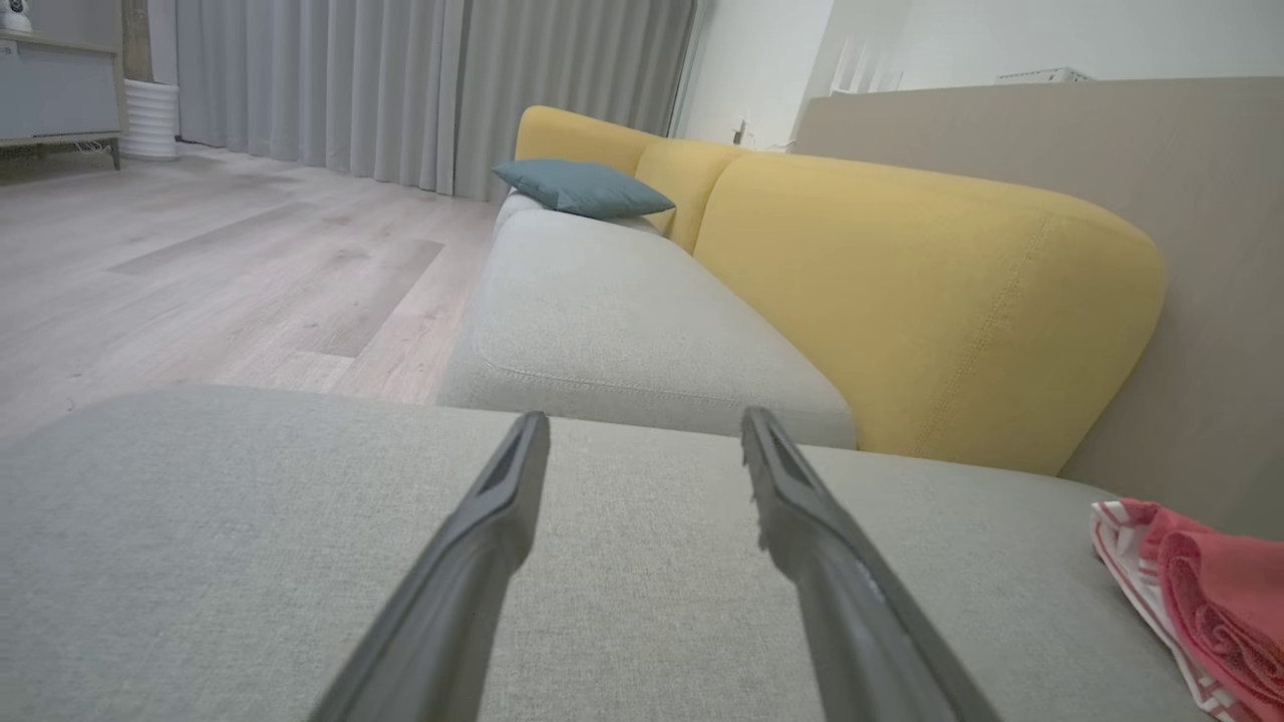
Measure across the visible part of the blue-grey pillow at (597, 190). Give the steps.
Actual size ≈ 65.3 cm
Opposite edges: (494, 169), (673, 207)
Size in pixels = √((673 − 494)² + (207 − 169)²) = 183 px
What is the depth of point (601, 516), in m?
0.30
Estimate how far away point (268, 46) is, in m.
2.83
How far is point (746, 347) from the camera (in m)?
0.73
